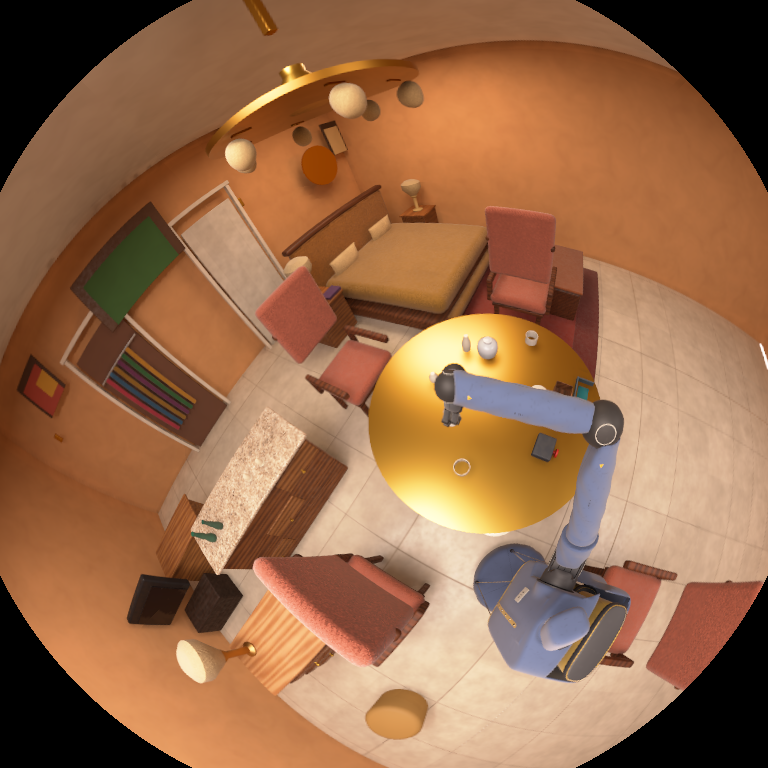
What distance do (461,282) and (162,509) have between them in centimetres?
539.6

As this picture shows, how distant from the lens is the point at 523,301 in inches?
80.07

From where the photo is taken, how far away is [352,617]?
1.989 ft

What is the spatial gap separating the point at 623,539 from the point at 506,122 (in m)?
4.686

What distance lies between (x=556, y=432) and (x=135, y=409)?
4.344 m

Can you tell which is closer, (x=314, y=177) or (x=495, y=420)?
(x=495, y=420)

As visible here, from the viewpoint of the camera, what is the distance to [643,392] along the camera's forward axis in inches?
65.02

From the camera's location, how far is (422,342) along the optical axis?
5.966 ft

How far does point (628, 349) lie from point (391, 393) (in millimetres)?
2685

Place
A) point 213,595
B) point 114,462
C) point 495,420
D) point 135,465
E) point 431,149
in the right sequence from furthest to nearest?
point 431,149, point 135,465, point 114,462, point 213,595, point 495,420

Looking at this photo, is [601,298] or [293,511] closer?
[293,511]

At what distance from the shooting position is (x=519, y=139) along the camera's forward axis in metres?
1.958

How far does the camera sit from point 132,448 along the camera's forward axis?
2.280 m

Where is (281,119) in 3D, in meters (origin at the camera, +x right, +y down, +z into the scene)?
(-0.399, -1.029, 0.567)

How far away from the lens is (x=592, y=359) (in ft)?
6.654

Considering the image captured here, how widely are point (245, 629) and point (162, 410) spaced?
273.5 cm

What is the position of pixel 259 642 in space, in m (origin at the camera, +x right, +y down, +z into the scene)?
(-0.797, 1.654, 0.914)

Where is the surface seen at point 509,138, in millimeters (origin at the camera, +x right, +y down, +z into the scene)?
(1664, -3255, 2022)

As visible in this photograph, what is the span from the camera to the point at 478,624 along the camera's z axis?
1240 millimetres

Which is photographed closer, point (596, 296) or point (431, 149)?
point (596, 296)

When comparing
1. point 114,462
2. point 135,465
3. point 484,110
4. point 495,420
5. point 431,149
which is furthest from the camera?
point 431,149

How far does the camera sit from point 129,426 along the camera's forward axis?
2.214 m

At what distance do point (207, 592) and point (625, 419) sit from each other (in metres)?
4.357
